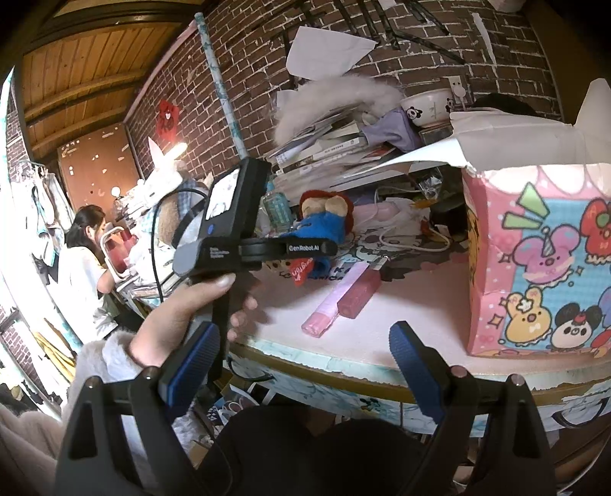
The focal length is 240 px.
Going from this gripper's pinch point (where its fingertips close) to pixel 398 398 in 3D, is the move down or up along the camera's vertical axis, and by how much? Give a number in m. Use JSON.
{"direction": "down", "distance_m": 0.068}

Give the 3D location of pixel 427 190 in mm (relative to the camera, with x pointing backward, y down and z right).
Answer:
(-361, -124, 221)

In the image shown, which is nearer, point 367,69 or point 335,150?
point 335,150

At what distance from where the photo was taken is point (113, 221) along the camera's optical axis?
48.43 inches

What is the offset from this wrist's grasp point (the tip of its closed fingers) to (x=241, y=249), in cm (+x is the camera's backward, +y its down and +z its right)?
(-4.6, -4.4, -4.9)

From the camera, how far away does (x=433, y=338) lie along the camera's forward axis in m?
0.159

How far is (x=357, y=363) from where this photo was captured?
6.63 inches

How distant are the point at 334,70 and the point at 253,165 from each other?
647 mm

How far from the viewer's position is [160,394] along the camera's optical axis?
0.201ft

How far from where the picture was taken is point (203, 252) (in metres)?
0.153

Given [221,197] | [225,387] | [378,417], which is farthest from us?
[225,387]

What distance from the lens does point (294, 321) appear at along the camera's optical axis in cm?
23.9

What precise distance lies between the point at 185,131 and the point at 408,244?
4.131 ft

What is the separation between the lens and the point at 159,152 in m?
1.184

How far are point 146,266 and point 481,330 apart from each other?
1.748 ft

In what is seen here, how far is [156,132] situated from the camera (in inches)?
44.56

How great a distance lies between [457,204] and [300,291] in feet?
0.797

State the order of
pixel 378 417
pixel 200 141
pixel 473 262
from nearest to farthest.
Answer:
pixel 473 262 < pixel 378 417 < pixel 200 141

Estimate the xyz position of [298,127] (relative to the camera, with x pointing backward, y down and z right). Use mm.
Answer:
(-541, -349, -15)

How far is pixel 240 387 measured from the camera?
2.268ft

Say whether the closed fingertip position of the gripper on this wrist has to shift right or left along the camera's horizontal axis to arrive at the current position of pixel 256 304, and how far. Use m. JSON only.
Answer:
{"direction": "left", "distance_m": 0.047}

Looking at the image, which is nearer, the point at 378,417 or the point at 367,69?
the point at 378,417

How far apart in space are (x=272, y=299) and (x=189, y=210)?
0.302 m

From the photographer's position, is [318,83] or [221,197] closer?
[221,197]

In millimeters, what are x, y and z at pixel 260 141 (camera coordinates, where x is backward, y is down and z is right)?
(-839, -478, -178)

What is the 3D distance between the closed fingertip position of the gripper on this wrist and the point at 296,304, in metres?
0.136

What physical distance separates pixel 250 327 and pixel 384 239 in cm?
22.0
